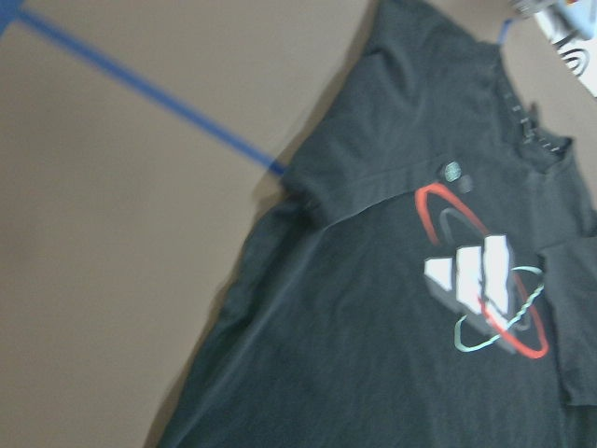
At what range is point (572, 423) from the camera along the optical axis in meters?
0.508

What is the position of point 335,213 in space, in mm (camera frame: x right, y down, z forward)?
(29, -11, 344)

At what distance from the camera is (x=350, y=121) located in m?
0.370

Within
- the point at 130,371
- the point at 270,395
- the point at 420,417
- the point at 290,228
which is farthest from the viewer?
the point at 420,417

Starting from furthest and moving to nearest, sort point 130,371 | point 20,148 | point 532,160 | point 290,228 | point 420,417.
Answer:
point 532,160
point 420,417
point 290,228
point 130,371
point 20,148

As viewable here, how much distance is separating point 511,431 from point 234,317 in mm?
337

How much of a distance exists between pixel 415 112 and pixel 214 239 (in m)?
0.243

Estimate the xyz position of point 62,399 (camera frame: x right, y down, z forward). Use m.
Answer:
(-0.129, 0.094, 0.235)

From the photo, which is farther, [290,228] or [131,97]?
[290,228]

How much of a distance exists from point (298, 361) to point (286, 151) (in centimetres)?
16.1

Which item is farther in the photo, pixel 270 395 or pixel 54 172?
pixel 270 395

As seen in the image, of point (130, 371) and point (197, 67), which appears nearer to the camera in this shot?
point (130, 371)

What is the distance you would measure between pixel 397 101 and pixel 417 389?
0.866 ft

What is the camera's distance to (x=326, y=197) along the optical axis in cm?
34.0

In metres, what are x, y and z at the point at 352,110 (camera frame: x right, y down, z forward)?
(0.046, -0.100, 0.374)

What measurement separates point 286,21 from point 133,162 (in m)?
0.183

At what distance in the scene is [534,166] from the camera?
1.799ft

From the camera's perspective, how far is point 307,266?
337 mm

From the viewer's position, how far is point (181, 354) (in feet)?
0.908

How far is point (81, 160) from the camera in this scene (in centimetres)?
25.4

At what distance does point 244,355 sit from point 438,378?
19.8 cm

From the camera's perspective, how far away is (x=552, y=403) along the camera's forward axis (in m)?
0.498

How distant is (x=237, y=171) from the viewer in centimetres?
31.6
